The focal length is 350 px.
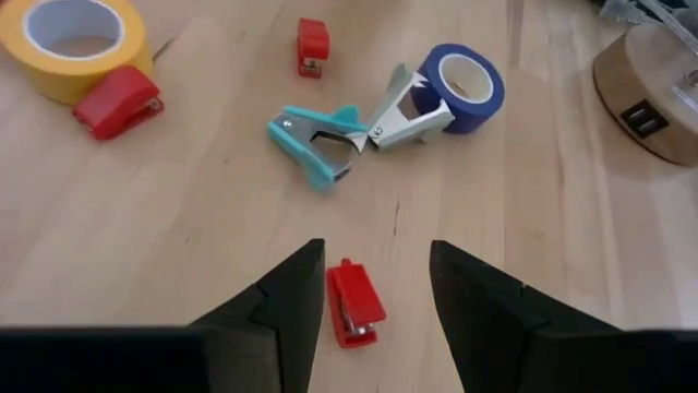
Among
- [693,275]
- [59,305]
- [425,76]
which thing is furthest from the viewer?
[693,275]

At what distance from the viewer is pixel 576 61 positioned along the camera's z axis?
336 mm

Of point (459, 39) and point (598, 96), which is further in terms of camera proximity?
point (598, 96)

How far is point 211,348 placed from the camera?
0.035 metres

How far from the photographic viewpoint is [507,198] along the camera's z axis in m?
0.241

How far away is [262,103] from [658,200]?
1.048ft

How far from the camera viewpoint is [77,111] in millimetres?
171

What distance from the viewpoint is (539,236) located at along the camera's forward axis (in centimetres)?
23.5

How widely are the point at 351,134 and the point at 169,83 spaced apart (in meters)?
0.109

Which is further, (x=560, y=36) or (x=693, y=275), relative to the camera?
(x=560, y=36)

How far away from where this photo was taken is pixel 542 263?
22.7cm

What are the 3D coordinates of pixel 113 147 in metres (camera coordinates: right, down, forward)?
(-0.119, -0.024, 0.179)

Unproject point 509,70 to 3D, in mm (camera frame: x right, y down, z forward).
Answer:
(139, -106, 300)

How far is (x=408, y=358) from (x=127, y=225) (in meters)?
0.152

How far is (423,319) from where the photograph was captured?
0.189 m

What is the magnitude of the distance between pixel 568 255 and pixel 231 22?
0.897 ft

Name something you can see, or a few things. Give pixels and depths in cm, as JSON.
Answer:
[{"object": "blue tape roll", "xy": [469, 84], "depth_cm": 24.6}, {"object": "small red stapler", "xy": [357, 304], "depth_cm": 15.8}, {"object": "teal staple remover", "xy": [299, 130], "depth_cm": 20.0}, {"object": "silver staple remover", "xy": [393, 122], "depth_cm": 21.9}]

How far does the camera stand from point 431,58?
240mm
